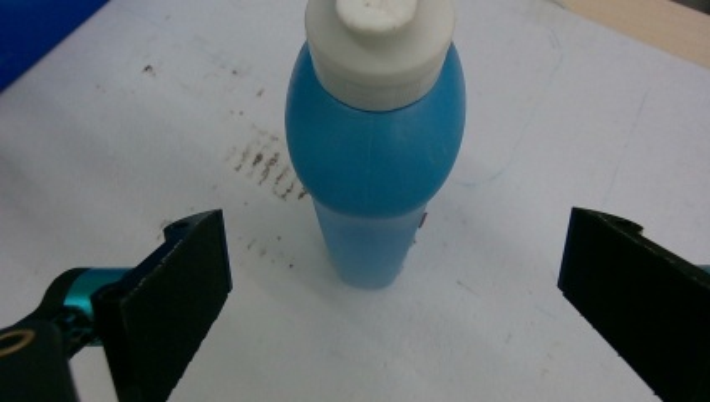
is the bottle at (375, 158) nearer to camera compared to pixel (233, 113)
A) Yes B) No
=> A
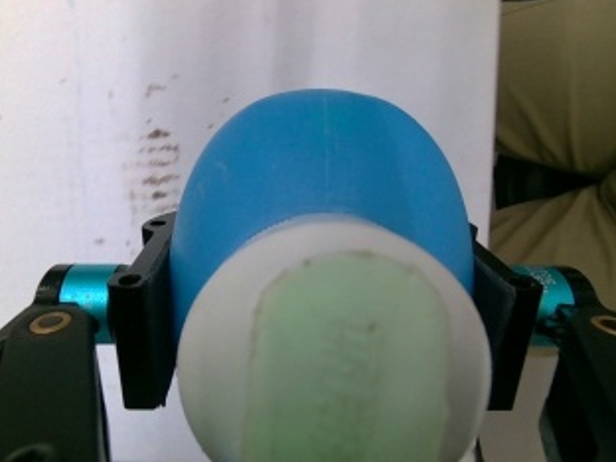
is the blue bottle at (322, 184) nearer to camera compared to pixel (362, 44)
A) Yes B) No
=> A
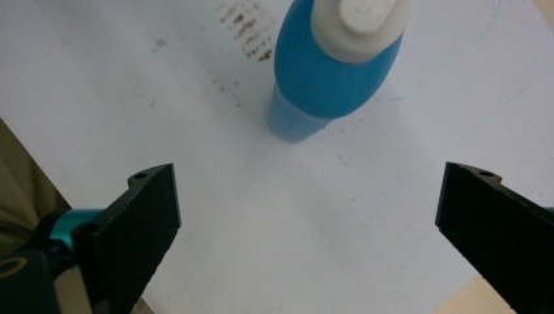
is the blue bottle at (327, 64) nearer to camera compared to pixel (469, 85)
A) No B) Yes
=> B
